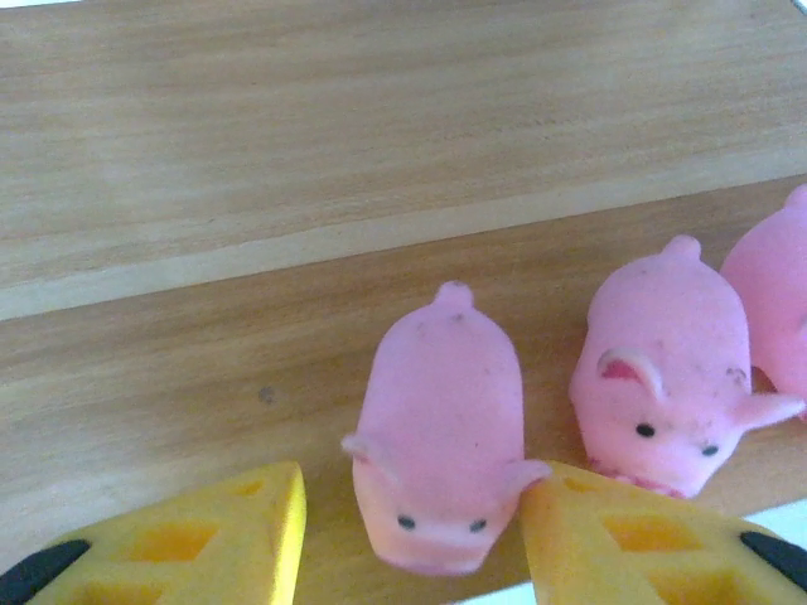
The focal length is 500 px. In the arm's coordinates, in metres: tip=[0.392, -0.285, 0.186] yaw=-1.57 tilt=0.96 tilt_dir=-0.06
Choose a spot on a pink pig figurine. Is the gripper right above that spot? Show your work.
Pink pig figurine: at (441, 417)
Spot straight below the gripper: (412, 486)
Error right in the picture ≈ 0.003 m
Error up in the picture ≈ 0.008 m
Picture right, in the arm's axes = (cos(yaw), sin(yaw)) = (cos(-1.57), sin(-1.57)) = (0.001, -1.000)
Picture up, in the arm's axes = (-sin(yaw), cos(yaw)) = (1.000, 0.001)
Move = error right × picture right + error up × picture up = 0.003 × (0.001, -1.000) + 0.008 × (1.000, 0.001) = (0.008, -0.003) m
New position = tip + move = (0.392, -0.285) + (0.008, -0.003) = (0.400, -0.288) m
Length of the move = √(0.008² + (-0.003)²) = 0.009 m
Lined up (within 0.02 m)? 0.009 < 0.02, so yes
